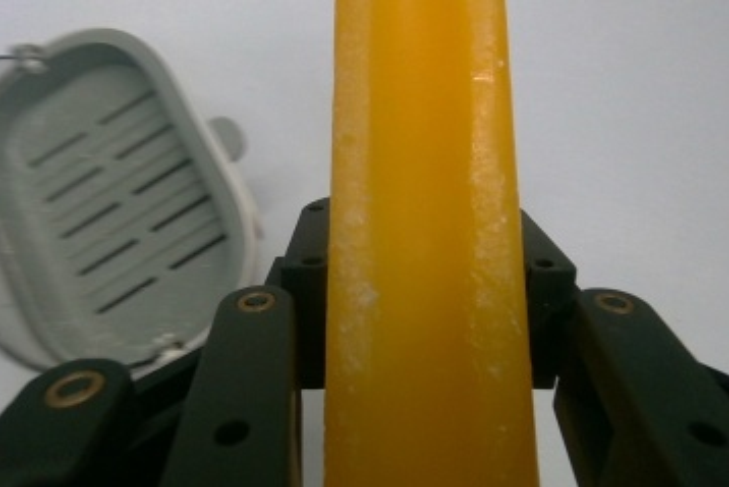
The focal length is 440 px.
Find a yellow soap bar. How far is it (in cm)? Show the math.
Position in the image: (430, 414)
Edges: (330, 244), (520, 244)
Apparent span = 520 − 330 = 190 px
Actual span ≈ 3.2 cm
Distance = focal length × actual span ÷ apparent span = 440 × 3.2 ÷ 190 = 7.4 cm
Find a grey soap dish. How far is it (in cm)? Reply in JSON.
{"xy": [102, 219], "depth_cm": 16.4}
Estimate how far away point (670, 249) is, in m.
0.233
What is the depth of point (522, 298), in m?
0.074
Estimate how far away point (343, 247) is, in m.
0.075
